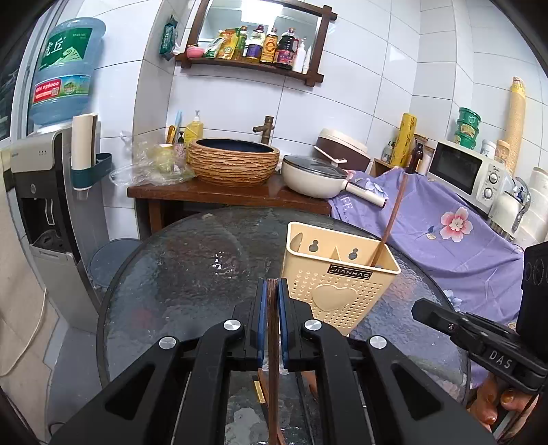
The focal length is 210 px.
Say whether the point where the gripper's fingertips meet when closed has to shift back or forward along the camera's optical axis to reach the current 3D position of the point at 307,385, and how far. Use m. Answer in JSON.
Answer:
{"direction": "forward", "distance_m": 0.092}

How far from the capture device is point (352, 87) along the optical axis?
0.97 meters

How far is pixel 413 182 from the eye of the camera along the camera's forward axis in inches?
35.64

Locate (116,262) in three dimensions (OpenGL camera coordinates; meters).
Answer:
(-0.604, -0.122, -0.637)

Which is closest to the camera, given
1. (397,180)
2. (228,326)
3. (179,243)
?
(228,326)

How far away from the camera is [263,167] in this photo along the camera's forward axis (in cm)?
76.7

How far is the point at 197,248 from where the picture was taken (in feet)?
1.43

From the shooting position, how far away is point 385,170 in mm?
1159

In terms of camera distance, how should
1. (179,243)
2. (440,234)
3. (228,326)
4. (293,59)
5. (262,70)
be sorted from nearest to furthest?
1. (228,326)
2. (179,243)
3. (440,234)
4. (293,59)
5. (262,70)

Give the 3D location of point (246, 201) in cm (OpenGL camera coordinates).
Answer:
(-9.5, 10.2, -73.5)

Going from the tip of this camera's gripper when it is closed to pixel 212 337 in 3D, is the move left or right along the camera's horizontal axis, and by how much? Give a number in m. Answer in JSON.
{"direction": "left", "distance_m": 0.023}

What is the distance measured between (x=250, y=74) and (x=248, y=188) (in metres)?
0.65

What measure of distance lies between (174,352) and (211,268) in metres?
0.34

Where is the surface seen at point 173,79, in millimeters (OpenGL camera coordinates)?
(-524, 791, -796)

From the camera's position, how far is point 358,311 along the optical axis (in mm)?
255

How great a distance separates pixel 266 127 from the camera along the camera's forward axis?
954 mm

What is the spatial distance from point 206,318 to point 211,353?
26.2cm

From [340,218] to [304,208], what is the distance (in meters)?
0.16

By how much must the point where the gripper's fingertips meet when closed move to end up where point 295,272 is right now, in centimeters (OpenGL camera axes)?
(2.4, -1.2, -9.7)

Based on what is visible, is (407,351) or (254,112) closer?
(407,351)

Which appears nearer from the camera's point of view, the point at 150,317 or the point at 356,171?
the point at 150,317

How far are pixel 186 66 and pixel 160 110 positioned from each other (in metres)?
0.28

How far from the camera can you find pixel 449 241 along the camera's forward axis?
2.106 ft

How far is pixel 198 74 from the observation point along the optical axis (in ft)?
2.67

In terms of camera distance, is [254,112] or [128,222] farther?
[254,112]

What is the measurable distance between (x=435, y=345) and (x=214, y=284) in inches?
18.15

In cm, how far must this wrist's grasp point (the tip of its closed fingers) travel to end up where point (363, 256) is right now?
20.3
